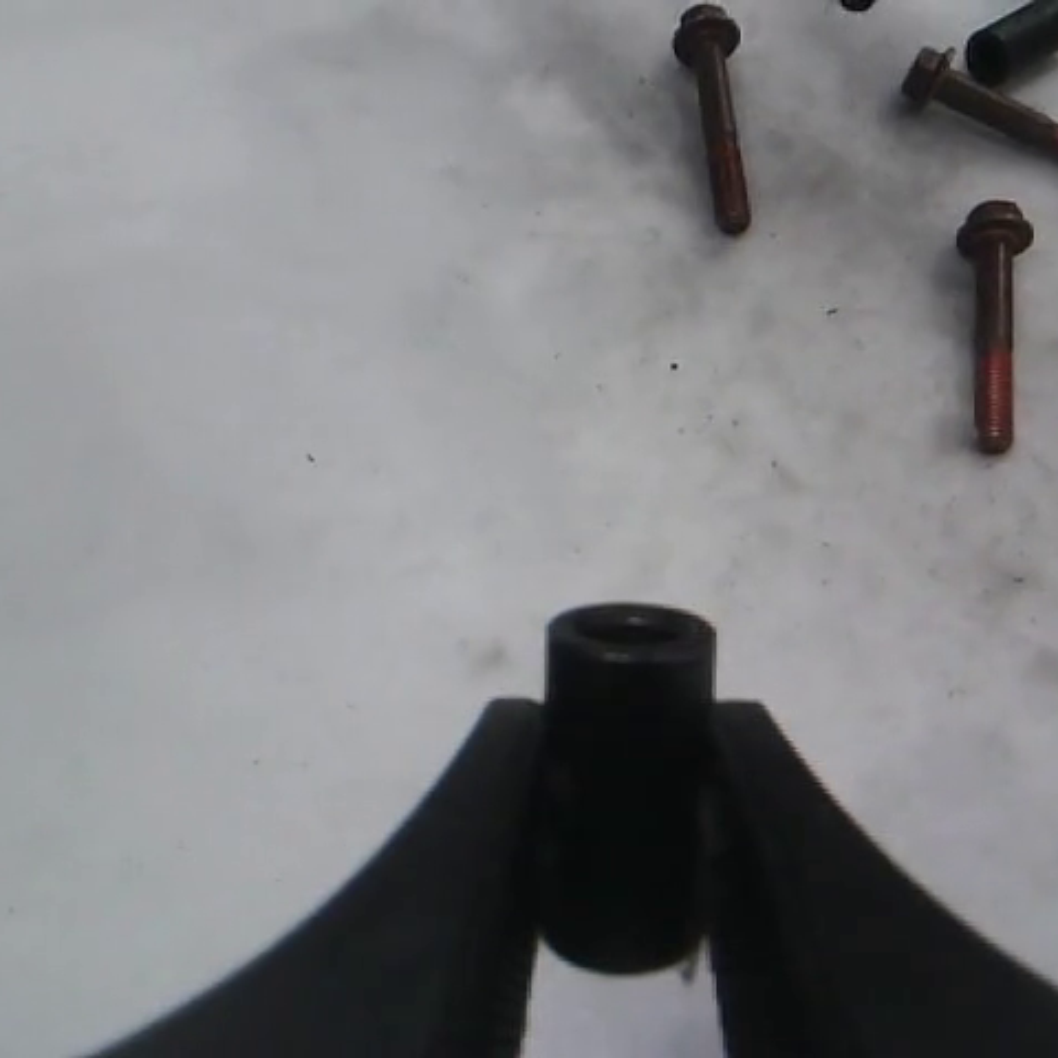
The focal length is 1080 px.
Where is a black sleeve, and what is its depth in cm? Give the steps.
Pixel: (631, 772)
Opposite edges: (620, 975), (633, 605)
Span in the image = √((633 - 620)² + (975 - 605)²) = 370 px
Actual span ≈ 3.7 cm
Depth = focal length · actual span / span in the image = 1080 · 3.7 / 370 = 10.8 cm
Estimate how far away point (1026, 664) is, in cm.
26.3
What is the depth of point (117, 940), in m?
0.21
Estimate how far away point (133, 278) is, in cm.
27.8
